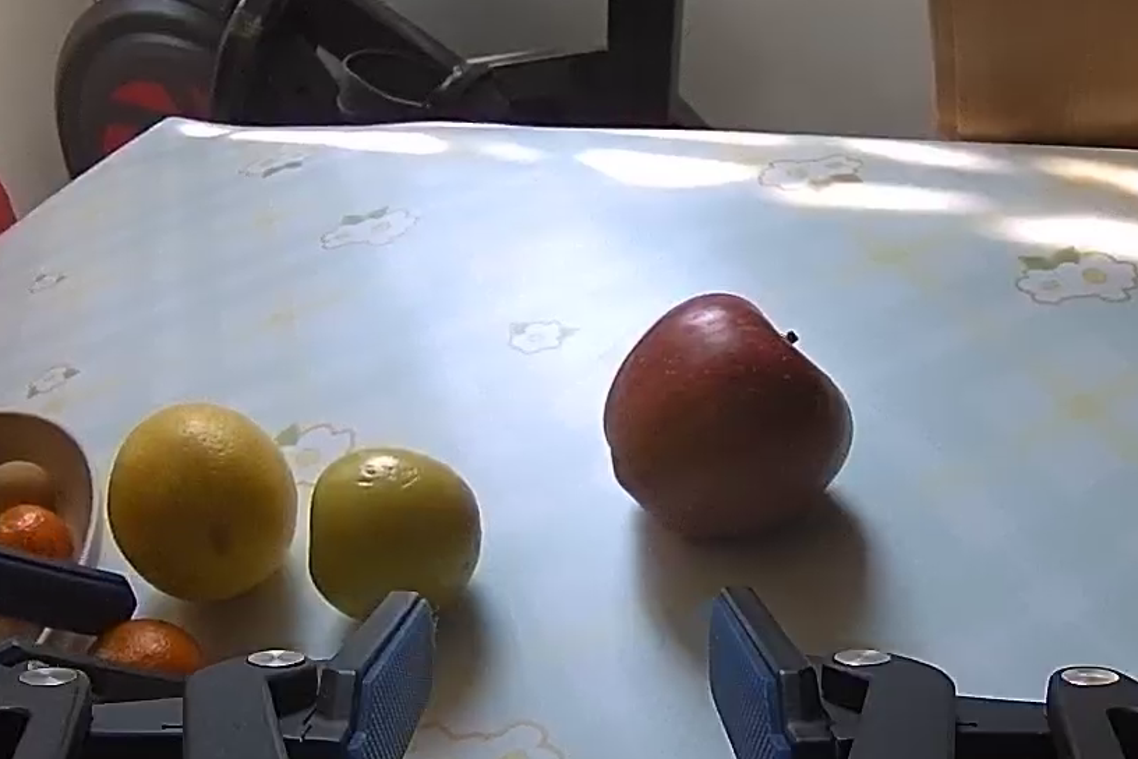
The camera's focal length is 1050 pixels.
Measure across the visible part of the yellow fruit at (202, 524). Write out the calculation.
Real size: about 5.7 cm
Opposite edges: (202, 403), (202, 602)
Size in the image = 602 - 403 = 199 px
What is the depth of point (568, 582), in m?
0.277
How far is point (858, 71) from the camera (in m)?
1.096
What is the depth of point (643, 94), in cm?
88.4
